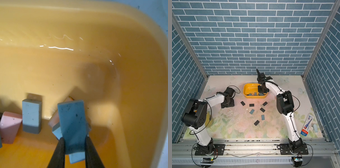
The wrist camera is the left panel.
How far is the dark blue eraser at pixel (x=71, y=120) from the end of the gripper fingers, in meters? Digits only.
0.024
